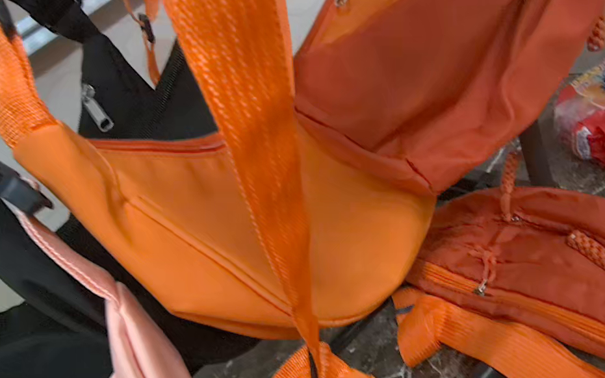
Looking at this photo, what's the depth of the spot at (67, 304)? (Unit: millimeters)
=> 244
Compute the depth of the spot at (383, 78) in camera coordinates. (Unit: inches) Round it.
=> 11
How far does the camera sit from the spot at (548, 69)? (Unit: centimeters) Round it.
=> 29
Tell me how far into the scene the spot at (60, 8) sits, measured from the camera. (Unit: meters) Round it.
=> 0.32
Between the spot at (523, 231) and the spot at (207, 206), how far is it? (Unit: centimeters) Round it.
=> 34
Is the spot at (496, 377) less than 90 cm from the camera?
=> yes
